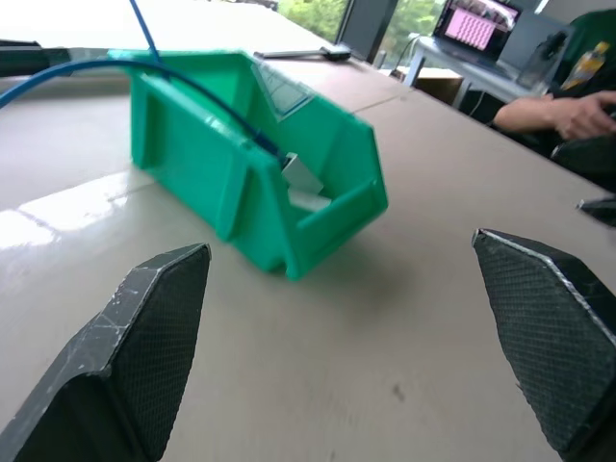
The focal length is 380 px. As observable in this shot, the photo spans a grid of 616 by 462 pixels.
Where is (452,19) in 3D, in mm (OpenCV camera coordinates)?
(553, -813, 1435)

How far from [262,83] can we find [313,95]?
0.049 meters

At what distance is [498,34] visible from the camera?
139.0cm

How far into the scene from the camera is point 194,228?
245 millimetres

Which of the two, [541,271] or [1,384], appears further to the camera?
[1,384]

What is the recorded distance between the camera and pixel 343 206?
236mm

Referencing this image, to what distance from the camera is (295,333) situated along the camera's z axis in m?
0.207

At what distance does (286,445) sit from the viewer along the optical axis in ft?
0.531

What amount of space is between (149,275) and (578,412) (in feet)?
0.265

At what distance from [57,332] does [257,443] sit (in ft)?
0.335

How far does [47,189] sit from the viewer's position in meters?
0.233

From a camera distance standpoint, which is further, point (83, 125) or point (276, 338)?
point (83, 125)

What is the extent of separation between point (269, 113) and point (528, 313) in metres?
0.284

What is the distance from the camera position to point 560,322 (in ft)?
0.226

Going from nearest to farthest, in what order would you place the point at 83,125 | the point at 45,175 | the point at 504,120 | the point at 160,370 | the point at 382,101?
the point at 160,370, the point at 45,175, the point at 83,125, the point at 382,101, the point at 504,120

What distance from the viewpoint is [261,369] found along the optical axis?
18.5cm

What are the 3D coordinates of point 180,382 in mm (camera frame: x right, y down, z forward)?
(-27, 31, 78)

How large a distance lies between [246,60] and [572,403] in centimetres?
31.0

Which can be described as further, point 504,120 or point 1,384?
point 504,120

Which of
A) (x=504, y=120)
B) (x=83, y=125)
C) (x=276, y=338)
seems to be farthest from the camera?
(x=504, y=120)

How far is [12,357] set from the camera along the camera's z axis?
0.510 ft

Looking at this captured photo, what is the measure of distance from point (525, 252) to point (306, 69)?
55.0cm

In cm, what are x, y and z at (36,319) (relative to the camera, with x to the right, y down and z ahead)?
(-12.4, 4.0, 17.1)
